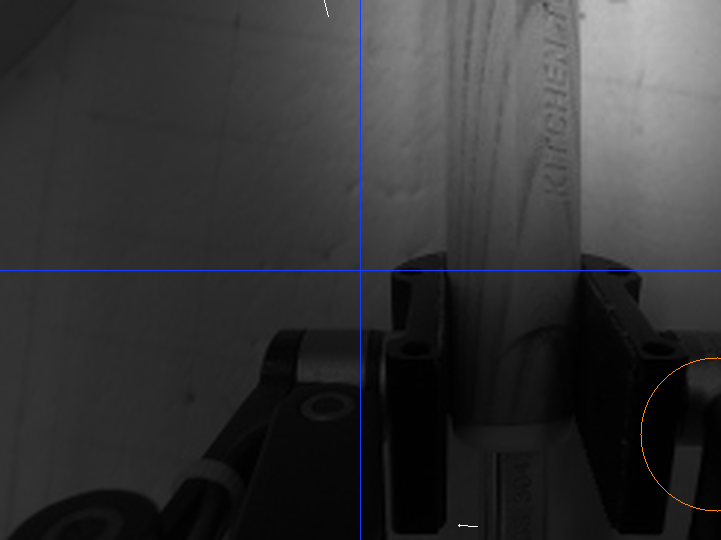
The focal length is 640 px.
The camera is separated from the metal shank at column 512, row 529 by 3.2 in.
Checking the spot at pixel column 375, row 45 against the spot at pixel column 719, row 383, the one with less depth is the spot at pixel column 719, row 383.
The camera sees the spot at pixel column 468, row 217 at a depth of 3.1 in.
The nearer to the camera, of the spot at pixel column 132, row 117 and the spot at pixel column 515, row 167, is the spot at pixel column 515, row 167.
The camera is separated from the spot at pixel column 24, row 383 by 4.9 in.
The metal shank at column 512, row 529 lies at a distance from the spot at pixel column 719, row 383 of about 1.3 in.
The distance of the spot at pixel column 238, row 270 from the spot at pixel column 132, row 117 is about 1.3 in.
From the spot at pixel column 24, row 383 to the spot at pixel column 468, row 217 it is 3.6 in.
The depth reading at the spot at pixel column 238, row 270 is 4.6 in.
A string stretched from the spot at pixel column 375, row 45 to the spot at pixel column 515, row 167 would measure 1.8 in.
